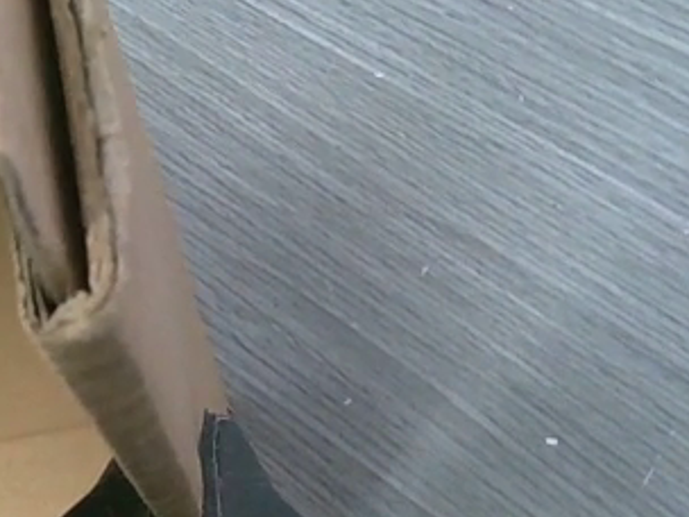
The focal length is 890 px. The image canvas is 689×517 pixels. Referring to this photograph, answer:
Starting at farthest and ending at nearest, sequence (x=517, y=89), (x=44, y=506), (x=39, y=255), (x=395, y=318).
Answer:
(x=517, y=89), (x=395, y=318), (x=44, y=506), (x=39, y=255)

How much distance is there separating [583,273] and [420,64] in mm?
74

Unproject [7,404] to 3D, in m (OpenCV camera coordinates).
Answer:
(-0.081, 0.035, 0.205)

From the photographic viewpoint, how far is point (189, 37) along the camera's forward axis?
270 mm

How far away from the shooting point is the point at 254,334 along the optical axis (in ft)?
0.778

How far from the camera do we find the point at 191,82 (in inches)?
10.43

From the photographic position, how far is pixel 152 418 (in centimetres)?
8.5

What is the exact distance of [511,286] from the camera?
0.239 meters

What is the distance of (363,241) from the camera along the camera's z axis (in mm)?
245

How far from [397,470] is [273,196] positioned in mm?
82

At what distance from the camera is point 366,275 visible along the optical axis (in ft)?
0.792

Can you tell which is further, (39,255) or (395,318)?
(395,318)

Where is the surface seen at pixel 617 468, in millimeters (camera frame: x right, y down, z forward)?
(64, 50, 222)

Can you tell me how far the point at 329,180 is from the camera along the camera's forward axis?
0.826ft

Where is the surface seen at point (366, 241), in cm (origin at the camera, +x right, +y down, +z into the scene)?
(0.5, -0.4, 24.5)

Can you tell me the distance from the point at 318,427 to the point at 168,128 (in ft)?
0.323

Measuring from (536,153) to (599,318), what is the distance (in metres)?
0.048

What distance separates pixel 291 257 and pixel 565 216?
72 millimetres

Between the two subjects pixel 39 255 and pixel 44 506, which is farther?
pixel 44 506

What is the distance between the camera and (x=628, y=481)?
221mm

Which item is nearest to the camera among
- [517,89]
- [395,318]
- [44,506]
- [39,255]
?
[39,255]

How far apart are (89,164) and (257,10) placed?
206mm

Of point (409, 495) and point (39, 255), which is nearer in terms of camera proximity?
point (39, 255)
